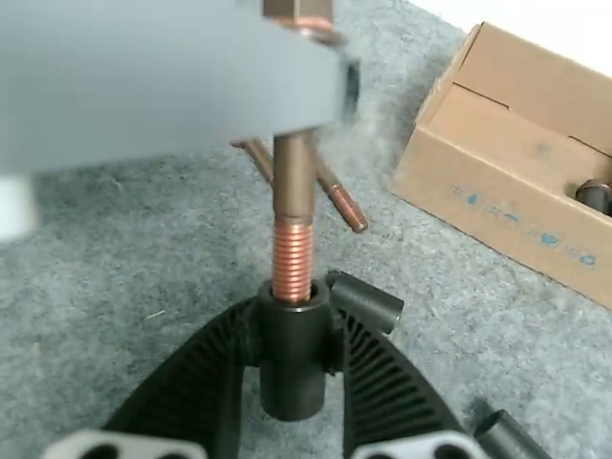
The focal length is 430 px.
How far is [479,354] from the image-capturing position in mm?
210

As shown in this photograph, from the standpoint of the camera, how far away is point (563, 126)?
33.2 centimetres

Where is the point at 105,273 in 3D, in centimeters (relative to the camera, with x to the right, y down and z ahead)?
(-9.7, 2.0, 19.8)

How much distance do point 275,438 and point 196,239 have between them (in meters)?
0.101

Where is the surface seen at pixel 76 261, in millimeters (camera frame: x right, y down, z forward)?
(-111, 15, 199)

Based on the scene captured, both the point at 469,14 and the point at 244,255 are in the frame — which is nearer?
the point at 244,255

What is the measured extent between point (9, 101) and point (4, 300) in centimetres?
17.6

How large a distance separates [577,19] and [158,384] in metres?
0.429

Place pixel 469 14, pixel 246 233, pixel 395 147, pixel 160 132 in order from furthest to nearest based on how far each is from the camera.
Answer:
pixel 469 14 → pixel 395 147 → pixel 246 233 → pixel 160 132

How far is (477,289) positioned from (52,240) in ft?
0.704

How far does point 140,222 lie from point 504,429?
0.626ft

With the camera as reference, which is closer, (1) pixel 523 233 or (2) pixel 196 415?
(2) pixel 196 415

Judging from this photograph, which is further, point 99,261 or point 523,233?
point 523,233

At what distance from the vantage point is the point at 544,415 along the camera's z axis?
0.646ft

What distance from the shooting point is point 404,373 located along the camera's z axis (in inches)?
3.70

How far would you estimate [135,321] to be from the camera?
0.612ft

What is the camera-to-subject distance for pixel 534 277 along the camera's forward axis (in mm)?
246

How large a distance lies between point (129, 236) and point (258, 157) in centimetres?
8.3

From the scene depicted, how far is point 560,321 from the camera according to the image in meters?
0.230

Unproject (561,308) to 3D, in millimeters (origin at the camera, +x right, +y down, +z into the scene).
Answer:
(133, 43, 236)

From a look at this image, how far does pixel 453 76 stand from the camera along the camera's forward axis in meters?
0.321

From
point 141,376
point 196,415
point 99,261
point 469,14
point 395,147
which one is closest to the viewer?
point 196,415

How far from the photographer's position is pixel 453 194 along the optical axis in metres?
0.241
